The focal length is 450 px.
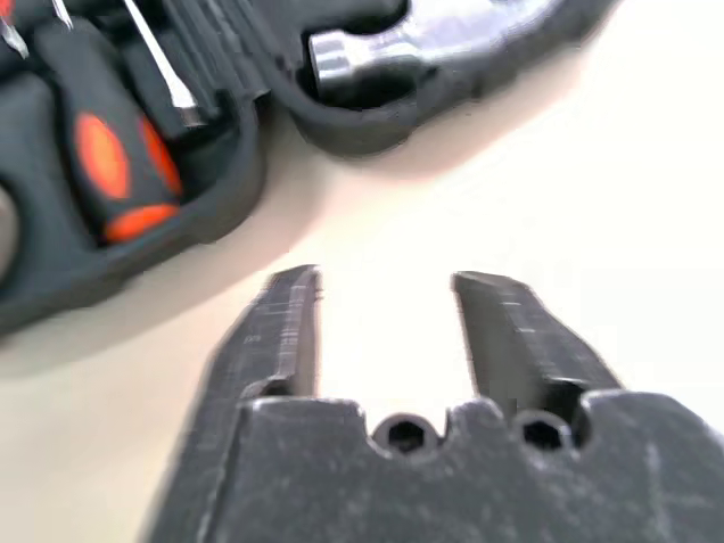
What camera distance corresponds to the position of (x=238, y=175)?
0.434 ft

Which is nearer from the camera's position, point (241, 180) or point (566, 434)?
point (566, 434)

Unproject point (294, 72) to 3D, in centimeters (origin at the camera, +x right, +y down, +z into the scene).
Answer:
(-2.2, -6.6, 14.8)

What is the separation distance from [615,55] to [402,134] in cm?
8.4

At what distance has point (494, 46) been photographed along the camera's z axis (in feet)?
0.474

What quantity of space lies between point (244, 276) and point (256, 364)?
0.084m

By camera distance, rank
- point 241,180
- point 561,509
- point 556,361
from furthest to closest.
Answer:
point 241,180 > point 556,361 > point 561,509

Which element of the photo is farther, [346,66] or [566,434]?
[346,66]

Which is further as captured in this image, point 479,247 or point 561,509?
point 479,247

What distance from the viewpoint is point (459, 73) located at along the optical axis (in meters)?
0.143

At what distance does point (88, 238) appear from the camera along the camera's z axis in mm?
136

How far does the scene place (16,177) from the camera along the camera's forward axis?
14.0 centimetres

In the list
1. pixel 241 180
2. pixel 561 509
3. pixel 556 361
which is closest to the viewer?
pixel 561 509

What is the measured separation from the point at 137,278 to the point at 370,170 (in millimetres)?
88

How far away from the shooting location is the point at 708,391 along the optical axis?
124 millimetres

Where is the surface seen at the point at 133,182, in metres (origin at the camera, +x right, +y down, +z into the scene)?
(-0.072, -0.028, 0.141)

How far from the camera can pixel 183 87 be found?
15.1 centimetres

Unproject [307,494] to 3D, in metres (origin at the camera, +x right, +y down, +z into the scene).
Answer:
(-0.006, 0.024, 0.048)

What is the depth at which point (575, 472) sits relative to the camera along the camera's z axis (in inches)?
1.98

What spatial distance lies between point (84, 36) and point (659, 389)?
22.0 centimetres

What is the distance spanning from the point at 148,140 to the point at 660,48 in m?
0.181

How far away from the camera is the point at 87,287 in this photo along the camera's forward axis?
0.133m

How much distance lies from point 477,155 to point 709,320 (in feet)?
0.278
